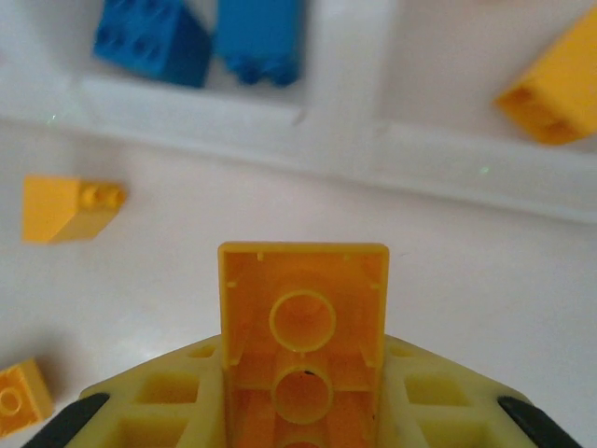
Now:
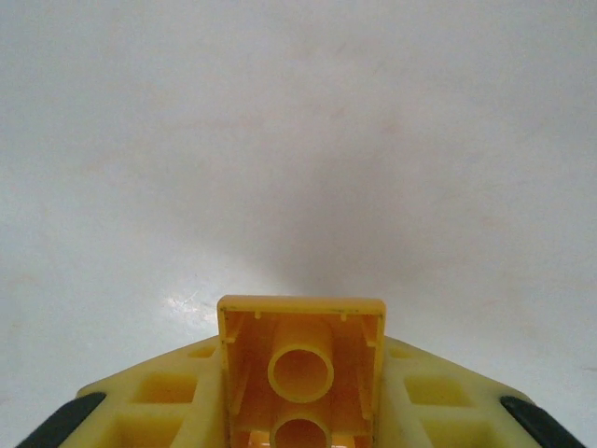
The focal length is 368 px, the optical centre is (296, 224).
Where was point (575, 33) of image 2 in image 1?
[170, 195]
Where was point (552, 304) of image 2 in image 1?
hidden
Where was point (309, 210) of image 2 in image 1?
[44, 306]
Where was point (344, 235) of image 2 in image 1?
[66, 321]
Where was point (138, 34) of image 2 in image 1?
out of view
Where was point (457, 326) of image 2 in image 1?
hidden
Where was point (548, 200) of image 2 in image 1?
[174, 293]
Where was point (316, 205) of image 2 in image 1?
[48, 303]
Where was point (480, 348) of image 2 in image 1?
hidden
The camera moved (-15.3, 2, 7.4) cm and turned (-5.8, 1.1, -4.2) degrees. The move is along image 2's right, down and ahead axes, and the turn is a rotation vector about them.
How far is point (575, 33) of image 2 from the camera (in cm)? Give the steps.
Same point in image 1: (170, 195)
Lens distortion: small
Without the rotation = (170, 195) rotated by (5.8, -1.1, 4.2) degrees = (164, 147)
Shift in x = 164 - 575 = -411 px
Pixels from centre = 164 - 296 = -132 px
Depth = (focal length * move right - pixels from centre * move ahead) / shift = (368 * (-15.3) - (-132) * 7.4) / (-411) = (-5630.4 - (-976.8)) / (-411) = -4653.6 / (-411) = 11.3 cm
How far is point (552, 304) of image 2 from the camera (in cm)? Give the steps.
Same point in image 1: hidden, so can't triangulate
Depth by eye: about 12.4 cm
